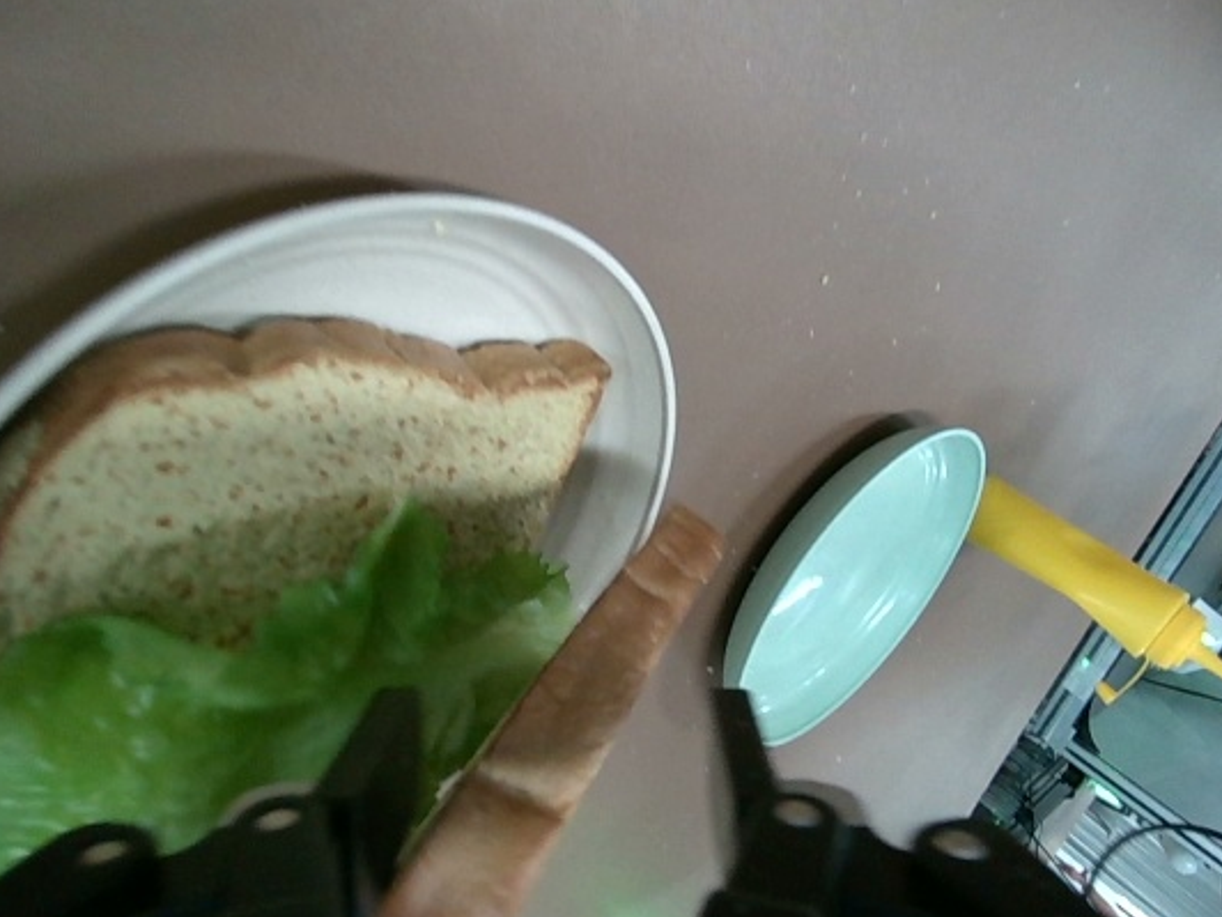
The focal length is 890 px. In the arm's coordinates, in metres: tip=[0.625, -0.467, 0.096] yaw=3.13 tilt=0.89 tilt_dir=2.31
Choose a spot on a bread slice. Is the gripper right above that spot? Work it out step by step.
Bread slice: pixel (191, 472)
Where the gripper would land: (356, 494)
Offset right in the image ≈ -0.031 m
Offset up in the image ≈ 0.027 m
Image right, in the arm's axes = (cos(yaw), sin(yaw)) = (cos(3.13), sin(3.13)) = (-1.000, 0.012)
Image up, in the arm's axes = (-sin(yaw), cos(yaw)) = (-0.012, -1.000)
Move = offset right × image right + offset up × image up = -0.031 × (-1.000, 0.012) + 0.027 × (-0.012, -1.000) = (0.031, -0.027) m
Goal = tip + move = (0.625, -0.467) + (0.031, -0.027) = (0.656, -0.494) m
Length of the move = √(0.031² + (-0.027)²) = 0.041 m
Lined up (within 0.02 m)? 0.041 ≥ 0.02, so no
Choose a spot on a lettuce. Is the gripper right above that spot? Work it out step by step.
Lettuce: pixel (104, 720)
Where the gripper would land: (356, 494)
Offset right in the image ≈ -0.066 m
Offset up in the image ≈ -0.006 m
Image right, in the arm's axes = (cos(yaw), sin(yaw)) = (cos(3.13), sin(3.13)) = (-1.000, 0.012)
Image up, in the arm's axes = (-sin(yaw), cos(yaw)) = (-0.012, -1.000)
Move = offset right × image right + offset up × image up = -0.066 × (-1.000, 0.012) + (-0.006) × (-0.012, -1.000) = (0.066, 0.005) m
Goal = tip + move = (0.625, -0.467) + (0.066, 0.005) = (0.691, -0.462) m
Length of the move = √(0.066² + 0.005²) = 0.066 m
Lined up (within 0.02 m)? 0.066 ≥ 0.02, so no
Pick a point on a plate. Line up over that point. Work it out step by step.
Plate: pixel (860, 559)
Where the gripper would land: (356, 494)
Offset right in the image ≈ 0.264 m
Offset up in the image ≈ -0.241 m
Image right, in the arm's axes = (cos(yaw), sin(yaw)) = (cos(3.13), sin(3.13)) = (-1.000, 0.012)
Image up, in the arm's axes = (-sin(yaw), cos(yaw)) = (-0.012, -1.000)
Move = offset right × image right + offset up × image up = 0.264 × (-1.000, 0.012) + (-0.241) × (-0.012, -1.000) = (-0.261, 0.244) m
Goal = tip + move = (0.625, -0.467) + (-0.261, 0.244) = (0.364, -0.223) m
Length of the move = √((-0.261)² + 0.244²) = 0.357 m
Already lined up (within 0.02 m)? 0.357 ≥ 0.02, so no
